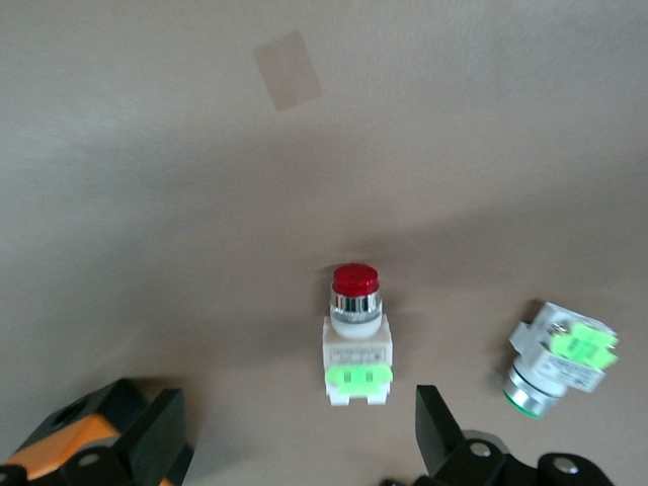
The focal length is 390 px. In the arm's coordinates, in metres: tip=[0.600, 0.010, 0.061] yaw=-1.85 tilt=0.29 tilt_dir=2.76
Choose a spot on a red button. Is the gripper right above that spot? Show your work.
Red button: pixel (355, 334)
Going straight down, the gripper lands at: (312, 309)
Error right in the image ≈ 0.024 m
Error up in the image ≈ 0.000 m
Image right, in the arm's axes = (cos(yaw), sin(yaw)) = (cos(-1.85), sin(-1.85)) = (-0.276, -0.961)
Image up, in the arm's axes = (-sin(yaw), cos(yaw)) = (0.961, -0.276)
Move = error right × image right + error up × image up = 0.024 × (-0.276, -0.961) + 0.000 × (0.961, -0.276) = (-0.007, -0.023) m
Target = tip + move = (0.600, 0.010) + (-0.007, -0.023) = (0.593, -0.013) m
Length of the move = √((-0.007)² + (-0.023)²) = 0.024 m
Lined up (within 0.02 m)? 0.024 ≥ 0.02, so no
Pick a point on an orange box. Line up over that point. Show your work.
Orange box: pixel (57, 452)
Going straight down, the gripper lands at: (312, 309)
Error right in the image ≈ -0.131 m
Error up in the image ≈ -0.052 m
Image right, in the arm's axes = (cos(yaw), sin(yaw)) = (cos(-1.85), sin(-1.85)) = (-0.276, -0.961)
Image up, in the arm's axes = (-sin(yaw), cos(yaw)) = (0.961, -0.276)
Move = error right × image right + error up × image up = -0.131 × (-0.276, -0.961) + (-0.052) × (0.961, -0.276) = (-0.014, 0.140) m
Target = tip + move = (0.600, 0.010) + (-0.014, 0.140) = (0.586, 0.150) m
Length of the move = √((-0.014)² + 0.140²) = 0.141 m
Lined up to begin with (within 0.02 m)? 0.141 ≥ 0.02, so no
